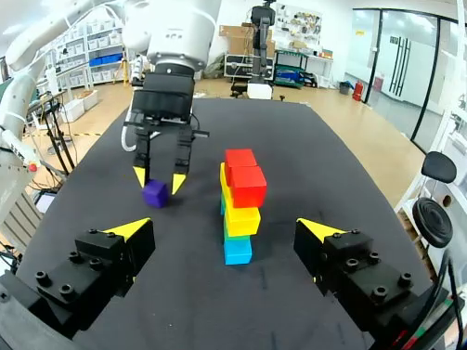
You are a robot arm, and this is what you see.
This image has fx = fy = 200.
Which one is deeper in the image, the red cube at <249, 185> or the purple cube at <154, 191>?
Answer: The purple cube
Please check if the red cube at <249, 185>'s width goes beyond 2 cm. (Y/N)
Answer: Y
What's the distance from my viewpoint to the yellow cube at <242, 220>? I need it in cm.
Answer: 18.2 cm
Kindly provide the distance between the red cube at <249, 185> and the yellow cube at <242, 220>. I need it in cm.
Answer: 3.6 cm
